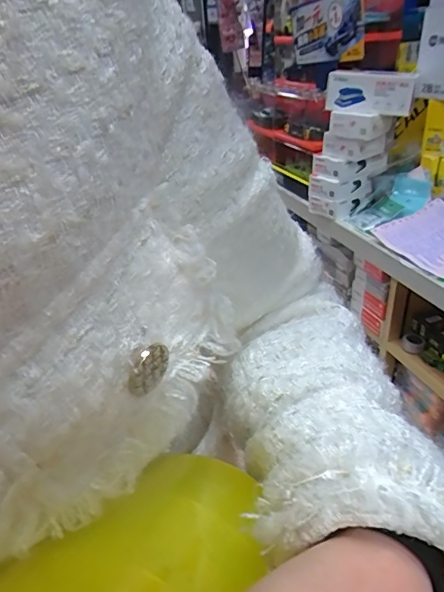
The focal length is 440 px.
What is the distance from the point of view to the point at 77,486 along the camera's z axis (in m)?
0.14

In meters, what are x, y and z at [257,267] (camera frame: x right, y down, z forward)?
(0.020, -0.016, 0.248)

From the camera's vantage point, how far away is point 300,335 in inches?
9.83

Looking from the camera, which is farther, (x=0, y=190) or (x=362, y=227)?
(x=362, y=227)

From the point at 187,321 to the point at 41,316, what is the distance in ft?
0.20

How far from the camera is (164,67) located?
178 millimetres

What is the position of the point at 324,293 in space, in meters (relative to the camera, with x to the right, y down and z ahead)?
(0.066, -0.002, 0.286)

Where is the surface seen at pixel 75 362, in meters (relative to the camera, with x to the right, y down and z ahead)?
(-0.043, 0.020, 0.132)

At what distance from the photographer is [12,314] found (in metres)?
0.12

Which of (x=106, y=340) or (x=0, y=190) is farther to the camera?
(x=106, y=340)

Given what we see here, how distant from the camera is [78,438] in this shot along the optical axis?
133mm

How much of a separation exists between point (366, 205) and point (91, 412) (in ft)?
2.66

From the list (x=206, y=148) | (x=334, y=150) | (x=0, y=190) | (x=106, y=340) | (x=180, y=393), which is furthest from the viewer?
(x=334, y=150)

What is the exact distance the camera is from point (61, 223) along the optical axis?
0.414 ft

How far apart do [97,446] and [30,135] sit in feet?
0.31

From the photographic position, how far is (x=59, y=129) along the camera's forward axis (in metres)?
0.13

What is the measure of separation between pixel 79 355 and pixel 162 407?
4.4 centimetres

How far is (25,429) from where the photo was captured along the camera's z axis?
119 millimetres

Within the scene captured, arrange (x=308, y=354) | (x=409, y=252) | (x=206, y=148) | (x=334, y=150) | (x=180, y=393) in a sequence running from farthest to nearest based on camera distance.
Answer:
(x=334, y=150) → (x=409, y=252) → (x=308, y=354) → (x=206, y=148) → (x=180, y=393)

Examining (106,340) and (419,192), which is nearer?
(106,340)

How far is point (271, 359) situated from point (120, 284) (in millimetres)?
122

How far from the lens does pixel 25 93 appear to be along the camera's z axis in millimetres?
124
